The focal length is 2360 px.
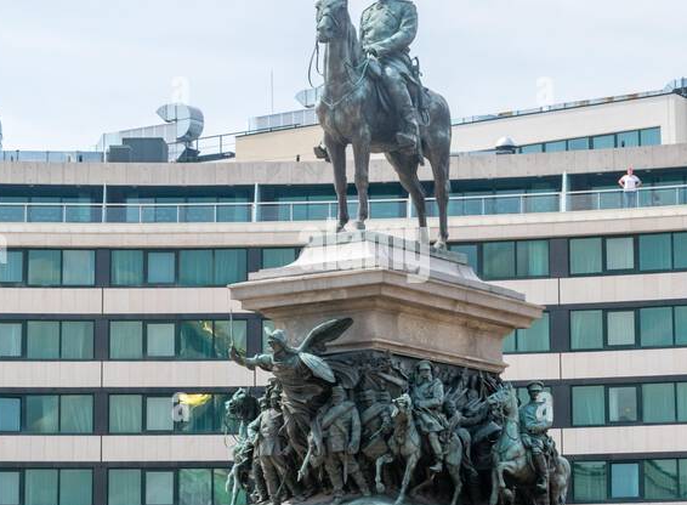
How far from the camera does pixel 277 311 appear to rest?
3272 centimetres

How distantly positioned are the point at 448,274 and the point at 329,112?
288cm

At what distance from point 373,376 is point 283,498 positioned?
207 cm

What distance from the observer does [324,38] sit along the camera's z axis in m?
32.6

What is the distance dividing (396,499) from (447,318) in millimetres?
3159

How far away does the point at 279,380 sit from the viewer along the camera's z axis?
31540 mm

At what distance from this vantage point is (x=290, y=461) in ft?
104

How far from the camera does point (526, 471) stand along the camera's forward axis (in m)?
32.3

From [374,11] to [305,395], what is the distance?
622cm

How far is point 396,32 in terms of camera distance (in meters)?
34.4

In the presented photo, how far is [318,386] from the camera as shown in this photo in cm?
3131

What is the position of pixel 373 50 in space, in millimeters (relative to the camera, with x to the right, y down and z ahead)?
(430, -2917, 34137)

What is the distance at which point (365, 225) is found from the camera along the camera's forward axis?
1315 inches

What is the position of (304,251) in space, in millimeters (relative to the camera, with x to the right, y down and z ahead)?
(-549, -8, 32890)

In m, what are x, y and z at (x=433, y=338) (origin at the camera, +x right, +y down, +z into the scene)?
(1.26, 1.19, 32.78)

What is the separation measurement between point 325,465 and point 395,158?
5.48 meters

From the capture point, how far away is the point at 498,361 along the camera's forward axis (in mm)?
33986

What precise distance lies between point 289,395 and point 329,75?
472 centimetres
